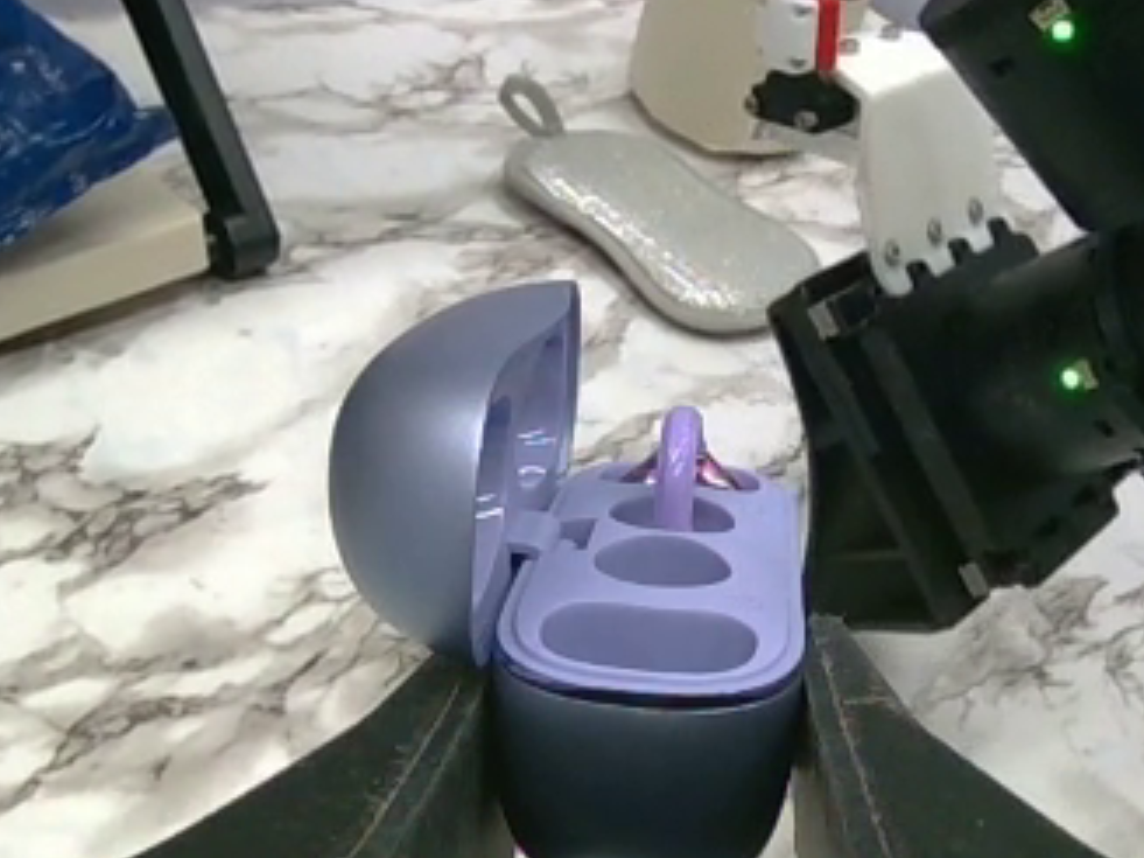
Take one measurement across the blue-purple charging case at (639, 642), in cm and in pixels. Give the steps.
Actual size ~ 5.5 cm
Edge pixels: (431, 316), (764, 839)
Apparent size = sqrt((764 - 431)**2 + (839 - 316)**2) = 620 px
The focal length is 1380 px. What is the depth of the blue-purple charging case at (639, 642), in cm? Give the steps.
Depth = focal length * actual size / apparent size = 1380 * 5.5 / 620 = 12.2 cm
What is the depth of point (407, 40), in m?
0.708
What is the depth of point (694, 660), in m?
0.120
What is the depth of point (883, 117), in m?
0.349
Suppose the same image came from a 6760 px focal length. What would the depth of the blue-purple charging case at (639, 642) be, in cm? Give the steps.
Depth = focal length * actual size / apparent size = 6760 * 5.5 / 620 = 60.0 cm
